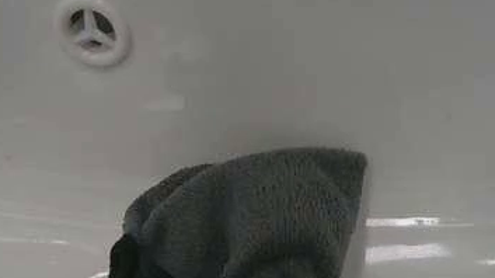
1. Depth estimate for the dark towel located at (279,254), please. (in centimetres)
17.7
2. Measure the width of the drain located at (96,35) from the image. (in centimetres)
2.8
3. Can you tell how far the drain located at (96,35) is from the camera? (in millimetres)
193
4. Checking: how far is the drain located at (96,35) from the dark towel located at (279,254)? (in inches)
4.0
